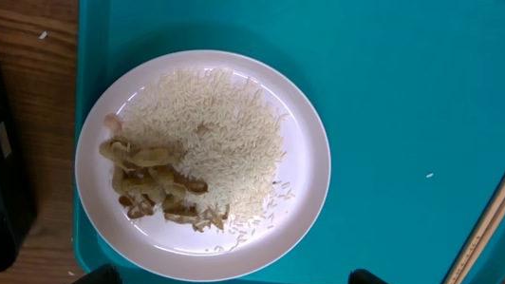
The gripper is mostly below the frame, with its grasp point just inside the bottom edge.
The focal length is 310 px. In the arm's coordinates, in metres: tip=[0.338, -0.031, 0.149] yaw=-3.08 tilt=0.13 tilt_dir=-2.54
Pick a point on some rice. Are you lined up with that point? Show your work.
Rice: at (199, 114)
Going straight down, the gripper lands at: (213, 146)
Offset right in the image: about -0.010 m
Offset up in the image: about 0.023 m
Image right, in the arm's axes = (cos(yaw), sin(yaw)) = (cos(-3.08), sin(-3.08)) = (-0.998, -0.062)
Image up, in the arm's axes = (-sin(yaw), cos(yaw)) = (0.062, -0.998)
Move = offset right * image right + offset up * image up = -0.010 * (-0.998, -0.062) + 0.023 * (0.062, -0.998) = (0.011, -0.022) m
New position = tip + move = (0.338, -0.031) + (0.011, -0.022) = (0.349, -0.053) m
Distance to move = sqrt(0.011^2 + (-0.022)^2) = 0.025 m
Lined up (within 0.02 m)? 0.025 >= 0.02, so no
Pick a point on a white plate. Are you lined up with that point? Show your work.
White plate: at (172, 251)
Going straight down, the gripper lands at: (213, 146)
Offset right in the image: about -0.038 m
Offset up in the image: about -0.096 m
Image right, in the arm's axes = (cos(yaw), sin(yaw)) = (cos(-3.08), sin(-3.08)) = (-0.998, -0.062)
Image up, in the arm's axes = (-sin(yaw), cos(yaw)) = (0.062, -0.998)
Move = offset right * image right + offset up * image up = -0.038 * (-0.998, -0.062) + (-0.096) * (0.062, -0.998) = (0.032, 0.098) m
New position = tip + move = (0.338, -0.031) + (0.032, 0.098) = (0.370, 0.067) m
Distance to move = sqrt(0.032^2 + 0.098^2) = 0.103 m
Lined up (within 0.02 m)? 0.103 >= 0.02, so no
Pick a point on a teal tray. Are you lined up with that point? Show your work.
Teal tray: at (412, 70)
Going straight down, the gripper lands at: (213, 146)
Offset right in the image: about 0.149 m
Offset up in the image: about 0.052 m
Image right, in the arm's axes = (cos(yaw), sin(yaw)) = (cos(-3.08), sin(-3.08)) = (-0.998, -0.062)
Image up, in the arm's axes = (-sin(yaw), cos(yaw)) = (0.062, -0.998)
Move = offset right * image right + offset up * image up = 0.149 * (-0.998, -0.062) + 0.052 * (0.062, -0.998) = (-0.145, -0.061) m
New position = tip + move = (0.338, -0.031) + (-0.145, -0.061) = (0.193, -0.092) m
Distance to move = sqrt((-0.145)^2 + (-0.061)^2) = 0.157 m
Lined up (within 0.02 m)? 0.157 >= 0.02, so no
